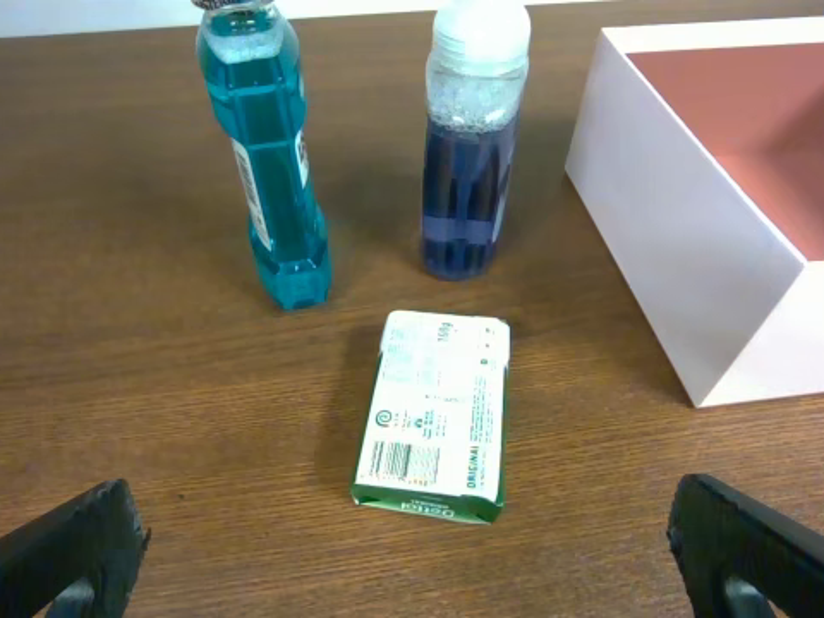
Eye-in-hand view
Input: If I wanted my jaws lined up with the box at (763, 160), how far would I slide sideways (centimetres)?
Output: right 24.3
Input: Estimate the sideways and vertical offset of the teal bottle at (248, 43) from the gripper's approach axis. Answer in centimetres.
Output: left 5.7 / up 7.1
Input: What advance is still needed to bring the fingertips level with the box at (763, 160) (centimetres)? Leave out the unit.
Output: 32.1
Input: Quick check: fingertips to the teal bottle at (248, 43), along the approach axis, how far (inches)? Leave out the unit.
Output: 5.7
